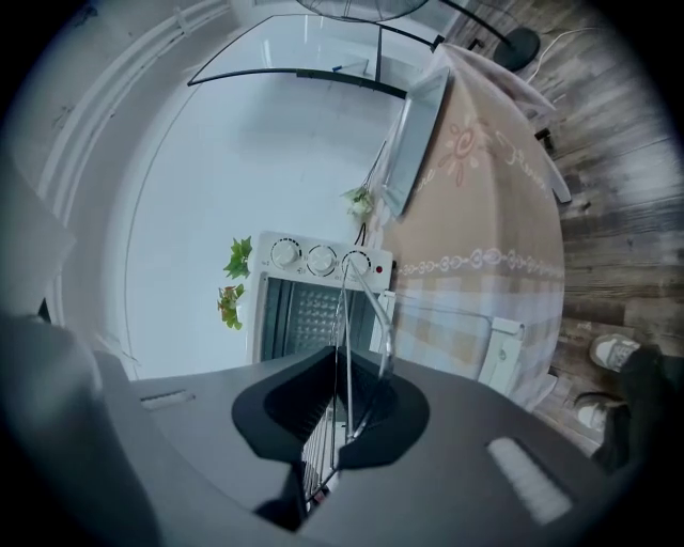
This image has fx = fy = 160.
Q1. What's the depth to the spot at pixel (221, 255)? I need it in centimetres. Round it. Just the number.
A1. 63

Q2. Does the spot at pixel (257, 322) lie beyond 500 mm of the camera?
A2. no

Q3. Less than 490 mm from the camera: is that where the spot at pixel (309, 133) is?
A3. no

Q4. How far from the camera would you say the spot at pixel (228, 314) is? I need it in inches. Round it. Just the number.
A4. 14

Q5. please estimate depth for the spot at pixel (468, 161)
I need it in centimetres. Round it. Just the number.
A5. 14

